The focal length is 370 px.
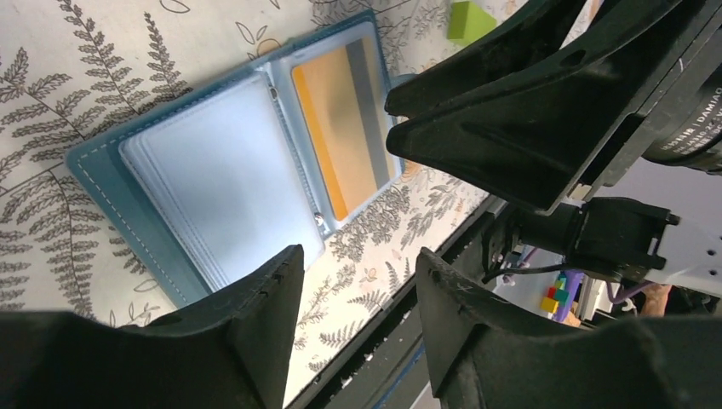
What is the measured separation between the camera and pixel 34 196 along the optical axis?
0.369ft

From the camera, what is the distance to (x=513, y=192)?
0.17 meters

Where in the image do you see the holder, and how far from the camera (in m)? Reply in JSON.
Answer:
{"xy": [102, 171], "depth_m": 0.116}

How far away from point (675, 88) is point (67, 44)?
0.672ft

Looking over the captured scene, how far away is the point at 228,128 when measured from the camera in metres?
0.14

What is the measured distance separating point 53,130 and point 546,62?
17.1cm

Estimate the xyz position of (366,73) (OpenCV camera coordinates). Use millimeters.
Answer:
(2, -71, 193)

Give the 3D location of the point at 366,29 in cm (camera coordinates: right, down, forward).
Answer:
(0.2, -9.2, 18.7)

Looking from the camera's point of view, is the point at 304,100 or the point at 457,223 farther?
the point at 457,223

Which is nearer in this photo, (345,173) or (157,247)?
(157,247)

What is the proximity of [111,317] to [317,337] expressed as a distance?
125 millimetres

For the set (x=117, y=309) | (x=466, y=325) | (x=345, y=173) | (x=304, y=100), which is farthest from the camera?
(x=345, y=173)

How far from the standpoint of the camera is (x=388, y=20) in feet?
0.69

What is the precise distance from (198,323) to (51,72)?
3.78 inches

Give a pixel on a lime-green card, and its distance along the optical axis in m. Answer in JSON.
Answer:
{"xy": [468, 19], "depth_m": 0.252}

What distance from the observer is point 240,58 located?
0.15 metres

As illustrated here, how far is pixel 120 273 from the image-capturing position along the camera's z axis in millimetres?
136

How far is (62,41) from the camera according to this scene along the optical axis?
0.356 feet

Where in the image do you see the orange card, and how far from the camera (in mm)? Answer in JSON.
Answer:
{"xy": [336, 119], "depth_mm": 184}

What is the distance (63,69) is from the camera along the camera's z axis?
11.0 centimetres
